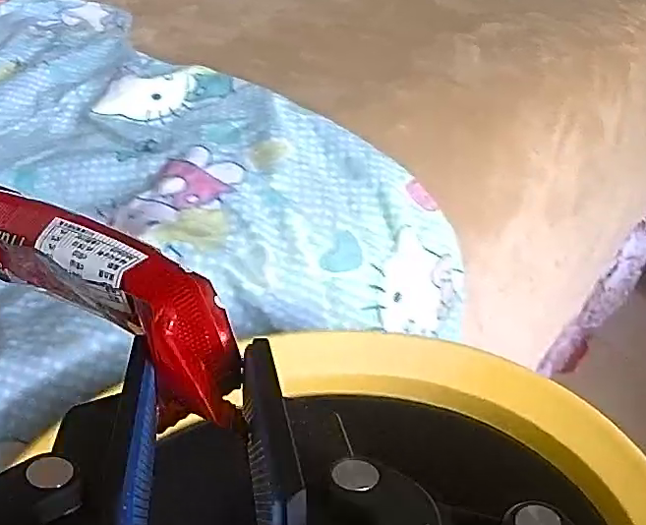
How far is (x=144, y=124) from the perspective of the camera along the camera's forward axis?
39.8 centimetres

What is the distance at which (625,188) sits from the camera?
1.911ft

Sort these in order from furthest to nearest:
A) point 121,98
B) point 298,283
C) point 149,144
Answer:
point 121,98, point 149,144, point 298,283

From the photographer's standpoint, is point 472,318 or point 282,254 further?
point 472,318

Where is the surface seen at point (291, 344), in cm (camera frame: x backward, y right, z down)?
(-24.4, -1.2, 3.3)

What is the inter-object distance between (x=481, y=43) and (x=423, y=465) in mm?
408

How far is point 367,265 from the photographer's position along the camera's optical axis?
348mm

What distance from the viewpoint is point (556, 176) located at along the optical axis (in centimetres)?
46.2

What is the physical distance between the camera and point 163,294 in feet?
0.369

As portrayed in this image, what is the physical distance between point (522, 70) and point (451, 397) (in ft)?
1.149

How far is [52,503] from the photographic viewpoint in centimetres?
6.7

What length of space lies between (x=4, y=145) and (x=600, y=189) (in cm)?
51.6

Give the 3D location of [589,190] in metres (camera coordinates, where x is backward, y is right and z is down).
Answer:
(-0.508, 0.244, -0.059)

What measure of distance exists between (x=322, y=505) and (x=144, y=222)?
0.830 feet

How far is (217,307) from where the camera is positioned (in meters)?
0.117

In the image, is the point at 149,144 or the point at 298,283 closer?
the point at 298,283

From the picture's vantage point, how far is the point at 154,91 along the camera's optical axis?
0.418m

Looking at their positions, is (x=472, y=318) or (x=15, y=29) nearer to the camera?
(x=472, y=318)

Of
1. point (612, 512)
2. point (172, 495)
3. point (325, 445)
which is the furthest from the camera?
point (172, 495)

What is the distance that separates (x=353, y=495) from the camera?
7.9cm

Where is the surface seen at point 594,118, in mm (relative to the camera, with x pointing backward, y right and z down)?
(-492, 248, -120)

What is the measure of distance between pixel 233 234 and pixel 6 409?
148 mm

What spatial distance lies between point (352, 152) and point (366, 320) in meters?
0.118
